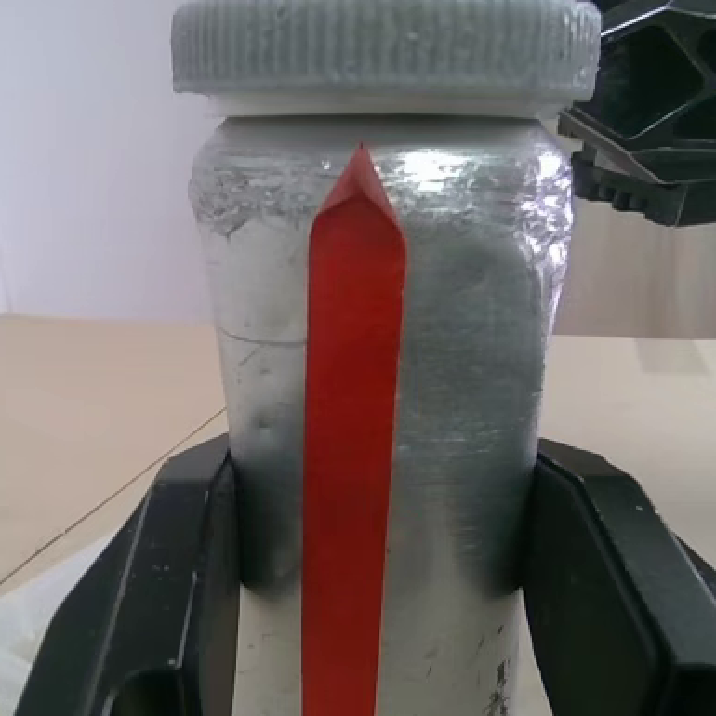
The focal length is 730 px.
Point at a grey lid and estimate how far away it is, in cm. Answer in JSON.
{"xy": [384, 41], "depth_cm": 6.4}
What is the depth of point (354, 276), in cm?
6.9
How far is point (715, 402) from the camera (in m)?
0.475
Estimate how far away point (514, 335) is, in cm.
7.4
